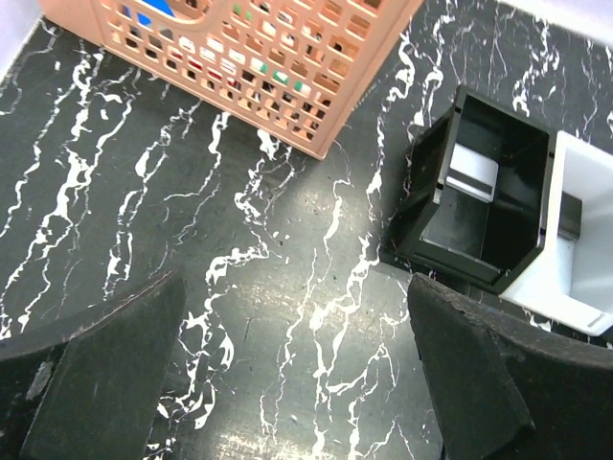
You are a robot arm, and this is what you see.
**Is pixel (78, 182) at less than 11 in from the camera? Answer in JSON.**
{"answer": false}

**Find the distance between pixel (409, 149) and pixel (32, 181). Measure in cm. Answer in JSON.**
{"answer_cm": 38.8}

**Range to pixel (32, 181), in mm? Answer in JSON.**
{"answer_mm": 337}

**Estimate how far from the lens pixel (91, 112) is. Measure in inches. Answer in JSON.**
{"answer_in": 14.4}

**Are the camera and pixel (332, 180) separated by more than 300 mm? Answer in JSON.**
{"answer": true}

